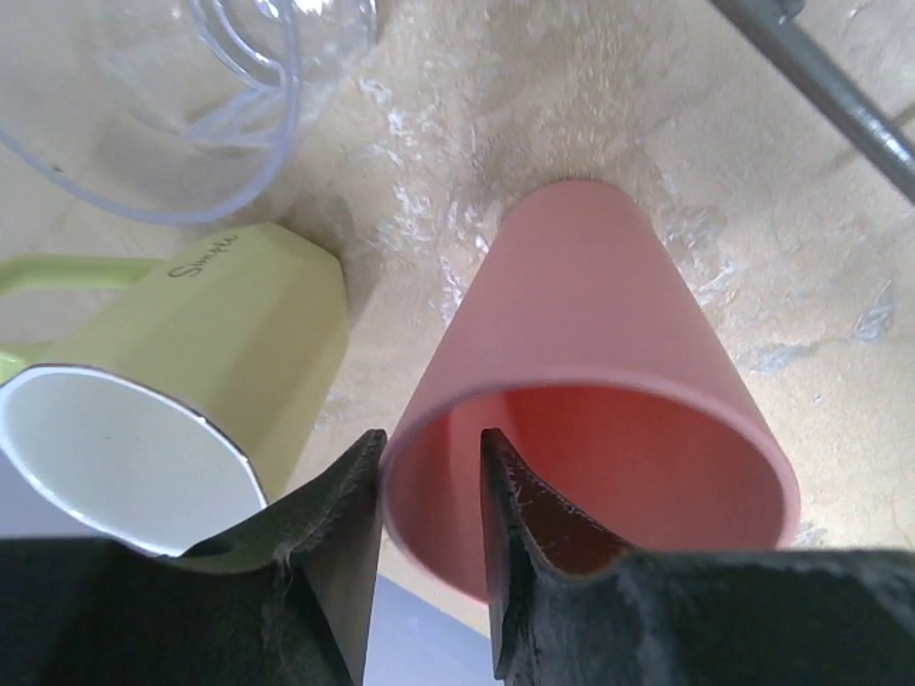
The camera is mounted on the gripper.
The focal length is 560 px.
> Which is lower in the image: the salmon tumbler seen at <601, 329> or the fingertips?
the fingertips
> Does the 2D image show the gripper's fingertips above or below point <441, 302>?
below
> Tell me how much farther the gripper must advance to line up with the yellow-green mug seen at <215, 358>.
21 mm
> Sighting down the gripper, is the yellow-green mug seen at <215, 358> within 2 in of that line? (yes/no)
no
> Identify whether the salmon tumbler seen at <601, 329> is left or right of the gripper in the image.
right
